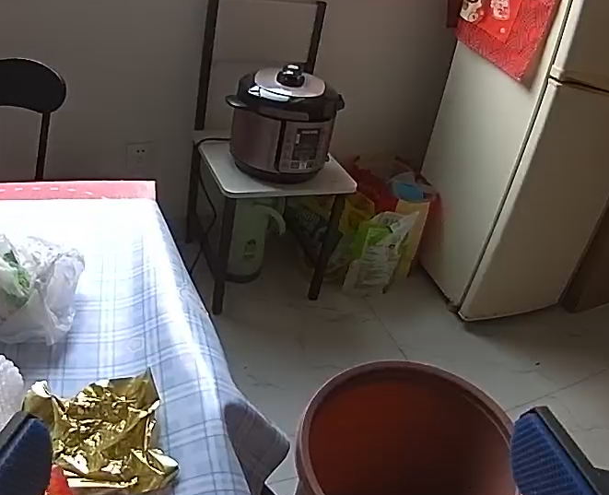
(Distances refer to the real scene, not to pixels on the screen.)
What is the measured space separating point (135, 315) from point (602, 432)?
5.106 feet

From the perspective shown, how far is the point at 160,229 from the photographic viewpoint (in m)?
0.742

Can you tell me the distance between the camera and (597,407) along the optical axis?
1629 millimetres

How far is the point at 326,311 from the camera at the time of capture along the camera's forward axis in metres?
1.796

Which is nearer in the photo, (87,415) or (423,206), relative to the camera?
(87,415)

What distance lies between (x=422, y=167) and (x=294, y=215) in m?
0.501

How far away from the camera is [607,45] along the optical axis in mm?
1335

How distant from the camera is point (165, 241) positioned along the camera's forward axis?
712mm

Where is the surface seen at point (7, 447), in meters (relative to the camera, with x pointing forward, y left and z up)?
(0.094, 0.057, -0.039)

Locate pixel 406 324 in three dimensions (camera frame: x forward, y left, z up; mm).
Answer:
(1813, -333, -247)

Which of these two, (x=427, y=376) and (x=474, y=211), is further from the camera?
(x=474, y=211)

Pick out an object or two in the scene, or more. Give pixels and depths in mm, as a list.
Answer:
- brown bucket (398,472): 710 mm
- black stool (22,98): 1137 mm
- rice cooker (286,123): 1398 mm
- fridge (556,98): 1382 mm

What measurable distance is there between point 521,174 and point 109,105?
1219 mm

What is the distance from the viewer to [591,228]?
179.7 centimetres

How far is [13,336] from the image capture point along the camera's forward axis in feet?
1.736

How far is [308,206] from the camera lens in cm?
187.1

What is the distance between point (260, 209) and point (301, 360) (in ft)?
1.527

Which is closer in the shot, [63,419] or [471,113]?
[63,419]
